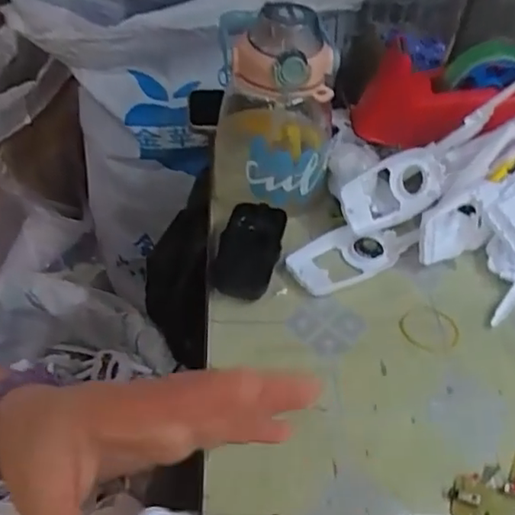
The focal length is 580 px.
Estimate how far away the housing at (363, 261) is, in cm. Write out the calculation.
Endpoints: (297, 281), (419, 230)
Real span ≈ 12.3 cm
Apparent span = sqrt((419 - 297)^2 + (281 - 230)^2) = 132 px
Depth = focal length * real span / apparent span = 580 * 12.3 / 132 = 54.0 cm
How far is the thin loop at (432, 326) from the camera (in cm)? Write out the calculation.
Endpoints: (399, 329), (458, 330)
Real span ≈ 5.1 cm
Apparent span = sqrt((458 - 399)^2 + (330 - 329)^2) = 59 px
Depth = focal length * real span / apparent span = 580 * 5.1 / 59 = 50.1 cm
